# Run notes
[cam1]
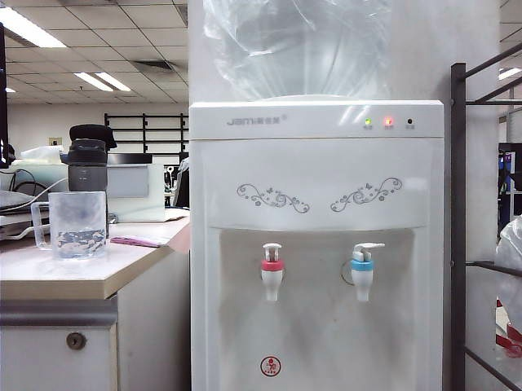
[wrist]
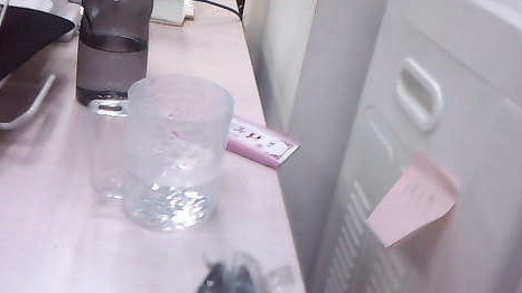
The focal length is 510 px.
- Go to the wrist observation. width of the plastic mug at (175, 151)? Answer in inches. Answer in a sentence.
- My estimate is 2.9 inches.
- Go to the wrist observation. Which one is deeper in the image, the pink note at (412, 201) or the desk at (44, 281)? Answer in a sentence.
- The pink note sits farther back.
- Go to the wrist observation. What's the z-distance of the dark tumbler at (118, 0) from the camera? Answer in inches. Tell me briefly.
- 20.1 inches from the camera.
